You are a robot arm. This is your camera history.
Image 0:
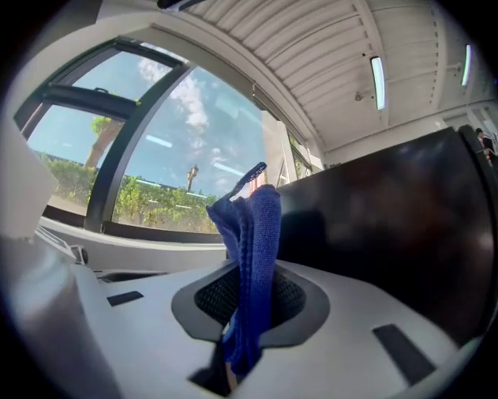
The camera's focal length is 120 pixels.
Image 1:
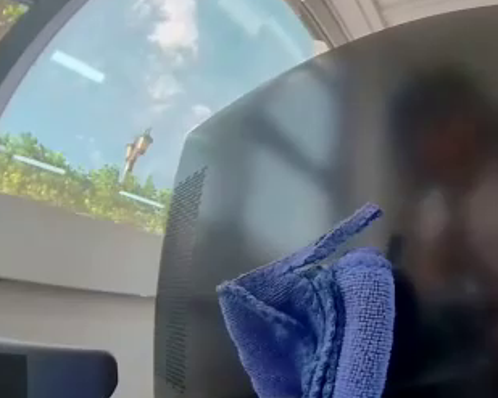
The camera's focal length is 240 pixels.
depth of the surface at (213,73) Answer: Approx. 120.2 cm
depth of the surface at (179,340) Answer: Approx. 18.7 cm
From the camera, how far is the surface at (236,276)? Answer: Approx. 15.9 cm
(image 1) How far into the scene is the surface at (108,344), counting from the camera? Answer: Approx. 31.2 cm
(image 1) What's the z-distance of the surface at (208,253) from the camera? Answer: Approx. 19.1 cm
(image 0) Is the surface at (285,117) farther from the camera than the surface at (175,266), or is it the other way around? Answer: The surface at (285,117)
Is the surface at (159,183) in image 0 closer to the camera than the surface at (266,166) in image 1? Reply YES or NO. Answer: NO
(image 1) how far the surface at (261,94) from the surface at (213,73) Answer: Approx. 111.8 cm
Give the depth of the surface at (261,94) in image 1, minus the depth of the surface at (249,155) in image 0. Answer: -107.4 cm
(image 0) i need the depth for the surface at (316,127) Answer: Approx. 249.5 cm
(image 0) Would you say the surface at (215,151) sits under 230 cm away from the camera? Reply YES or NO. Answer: YES
